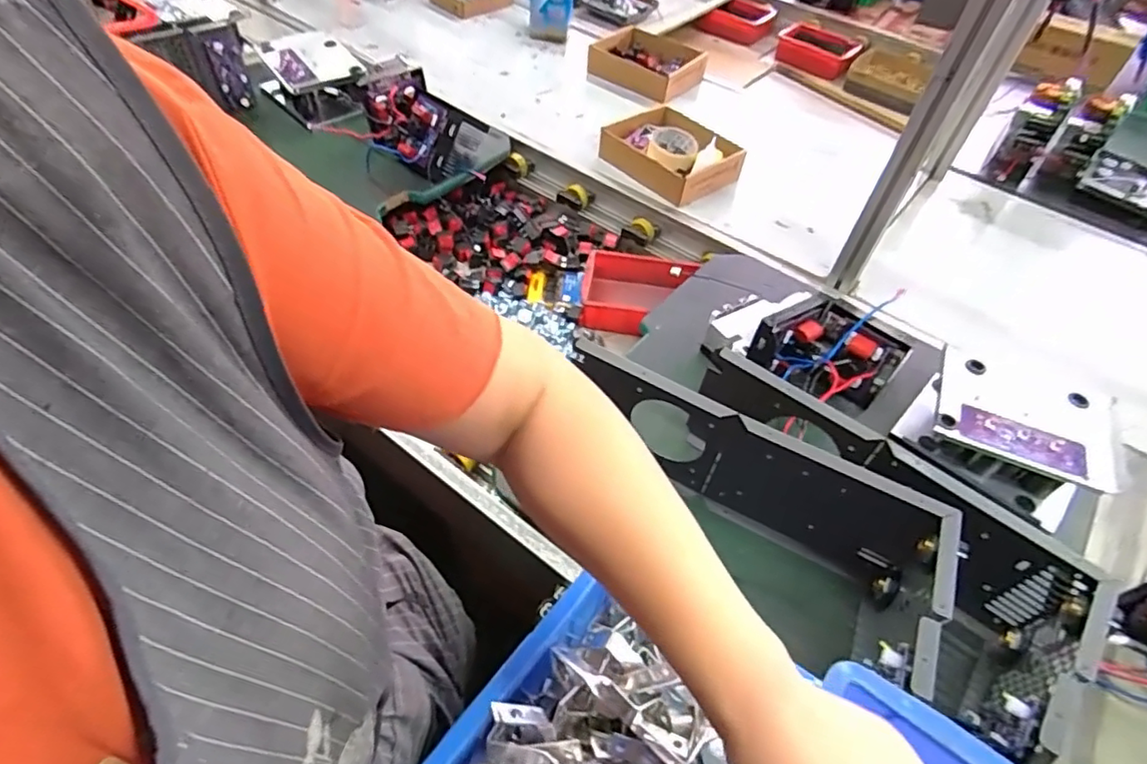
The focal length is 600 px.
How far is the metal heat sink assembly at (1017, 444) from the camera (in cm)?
74.4
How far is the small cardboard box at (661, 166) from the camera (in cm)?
110.8
